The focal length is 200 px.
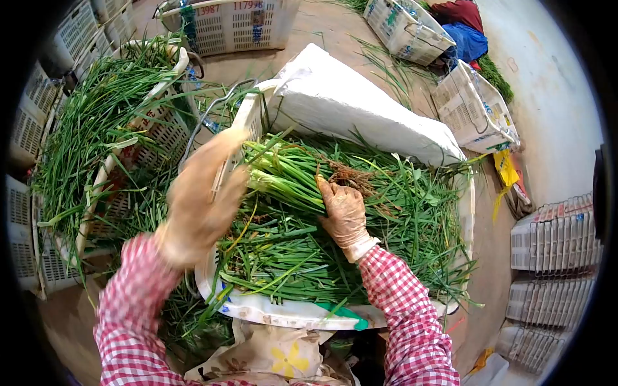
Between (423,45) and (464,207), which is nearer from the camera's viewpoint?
(464,207)

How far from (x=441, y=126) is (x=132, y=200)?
0.999 meters

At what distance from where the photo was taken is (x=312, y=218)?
0.410 metres

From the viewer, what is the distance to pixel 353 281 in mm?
429

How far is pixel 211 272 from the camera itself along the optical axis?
302mm

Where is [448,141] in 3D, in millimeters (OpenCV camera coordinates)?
(416, -154, 456)

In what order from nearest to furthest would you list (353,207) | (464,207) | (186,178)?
1. (186,178)
2. (353,207)
3. (464,207)

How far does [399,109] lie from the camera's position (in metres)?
0.433

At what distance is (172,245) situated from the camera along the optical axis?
0.550 ft

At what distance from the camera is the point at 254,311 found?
283 mm

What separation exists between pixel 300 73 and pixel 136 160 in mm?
476

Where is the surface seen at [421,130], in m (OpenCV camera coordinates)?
(0.299, -0.168, 0.434)

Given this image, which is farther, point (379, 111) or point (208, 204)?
point (379, 111)

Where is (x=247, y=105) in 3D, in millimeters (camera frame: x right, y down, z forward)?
(-115, -172, 341)

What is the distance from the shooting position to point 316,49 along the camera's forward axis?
1.257 feet

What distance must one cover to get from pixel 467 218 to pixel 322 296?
480mm

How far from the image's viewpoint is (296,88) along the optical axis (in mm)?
369

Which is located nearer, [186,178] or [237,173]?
[186,178]

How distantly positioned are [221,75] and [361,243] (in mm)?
889

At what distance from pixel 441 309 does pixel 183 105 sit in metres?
0.934

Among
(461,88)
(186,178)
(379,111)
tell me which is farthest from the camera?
(461,88)

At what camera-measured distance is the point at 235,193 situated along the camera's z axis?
0.186 m

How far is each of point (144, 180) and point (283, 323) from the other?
545 millimetres
